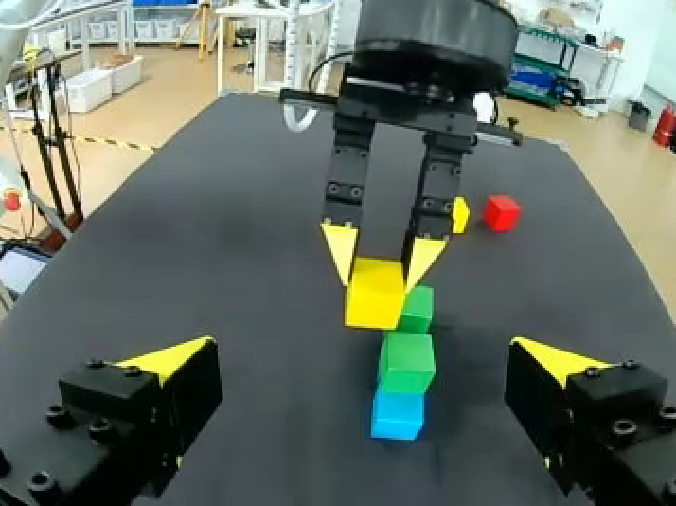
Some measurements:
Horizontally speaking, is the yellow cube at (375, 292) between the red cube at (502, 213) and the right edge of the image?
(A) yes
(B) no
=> B
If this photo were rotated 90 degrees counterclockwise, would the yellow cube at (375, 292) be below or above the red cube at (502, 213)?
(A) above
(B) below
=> B
